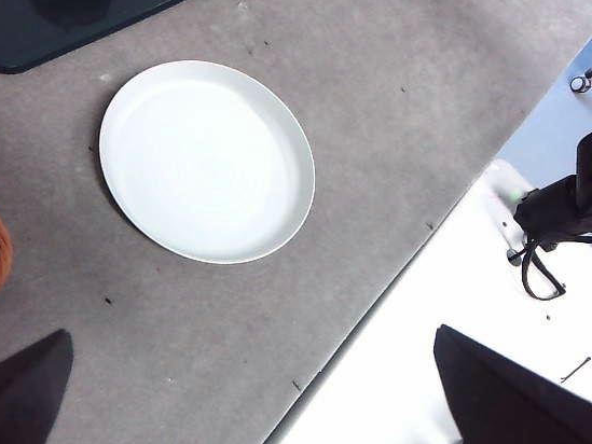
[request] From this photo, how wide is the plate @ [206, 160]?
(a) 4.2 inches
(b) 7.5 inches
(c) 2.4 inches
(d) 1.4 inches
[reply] b
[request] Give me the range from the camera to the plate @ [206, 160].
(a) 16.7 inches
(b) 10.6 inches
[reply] a
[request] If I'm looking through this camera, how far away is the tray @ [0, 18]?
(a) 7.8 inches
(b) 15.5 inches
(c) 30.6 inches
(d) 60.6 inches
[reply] b
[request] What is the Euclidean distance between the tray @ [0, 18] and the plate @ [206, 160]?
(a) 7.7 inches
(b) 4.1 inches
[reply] a
